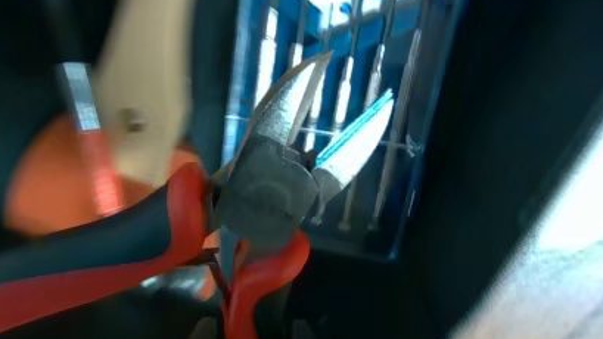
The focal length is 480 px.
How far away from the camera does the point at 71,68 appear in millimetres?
167

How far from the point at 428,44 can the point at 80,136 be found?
132 mm

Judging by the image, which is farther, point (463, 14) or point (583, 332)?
point (583, 332)

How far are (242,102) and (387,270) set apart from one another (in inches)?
3.50

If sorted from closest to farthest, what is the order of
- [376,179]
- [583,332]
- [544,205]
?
[544,205]
[376,179]
[583,332]

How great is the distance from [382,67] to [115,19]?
3.85 inches

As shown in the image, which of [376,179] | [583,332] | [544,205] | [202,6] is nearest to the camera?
[544,205]

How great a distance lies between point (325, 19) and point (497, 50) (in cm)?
6.1

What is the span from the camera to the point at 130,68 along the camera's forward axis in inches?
6.75

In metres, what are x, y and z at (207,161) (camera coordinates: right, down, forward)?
(-0.038, -0.003, 0.188)

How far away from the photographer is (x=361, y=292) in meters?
0.200

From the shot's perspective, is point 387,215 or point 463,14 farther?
point 387,215

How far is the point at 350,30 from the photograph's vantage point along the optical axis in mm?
172

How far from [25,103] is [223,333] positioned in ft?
0.514

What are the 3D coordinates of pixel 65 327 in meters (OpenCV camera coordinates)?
(-0.093, 0.062, 0.180)

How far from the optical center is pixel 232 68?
178 mm

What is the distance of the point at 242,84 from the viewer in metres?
0.181

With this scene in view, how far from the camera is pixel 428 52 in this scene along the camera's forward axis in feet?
0.571

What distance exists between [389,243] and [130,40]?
0.127m

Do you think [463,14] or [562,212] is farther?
[562,212]

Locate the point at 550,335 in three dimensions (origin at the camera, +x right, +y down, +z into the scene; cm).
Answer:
(10.8, 7.2, 21.6)

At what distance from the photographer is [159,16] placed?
166 mm

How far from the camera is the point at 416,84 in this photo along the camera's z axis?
0.583ft
